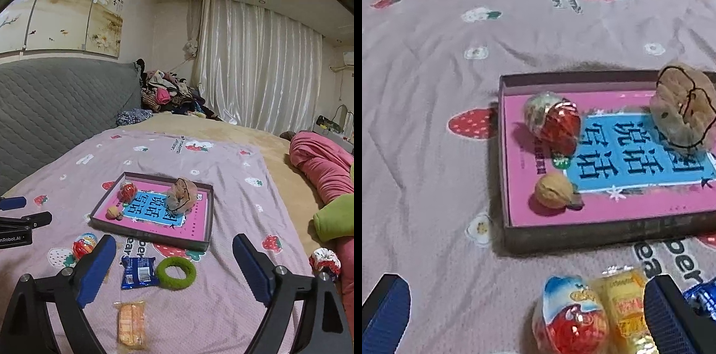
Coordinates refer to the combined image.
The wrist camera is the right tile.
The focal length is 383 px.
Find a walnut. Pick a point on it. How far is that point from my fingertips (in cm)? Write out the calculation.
Where the fingertips would meet: at (529, 278), depth ≈ 13.1 cm
Walnut: at (553, 192), depth ≈ 34.1 cm
Forward = object depth - fingertip depth = 34.1 - 13.1 = 21.0 cm
Right of the fingertips ≈ 2.1 cm
Down from the fingertips ≈ -2.2 cm
Distance = sqrt(forward^2 + right^2 + down^2) = sqrt(21.0^2 + 2.1^2 + (-2.2)^2) = 21.2 cm
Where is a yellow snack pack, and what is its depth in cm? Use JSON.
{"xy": [628, 327], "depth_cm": 24.4}
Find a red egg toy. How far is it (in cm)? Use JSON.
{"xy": [551, 120], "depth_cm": 38.2}
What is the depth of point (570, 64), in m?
0.51
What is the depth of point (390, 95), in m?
0.48
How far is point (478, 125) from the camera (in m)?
0.44
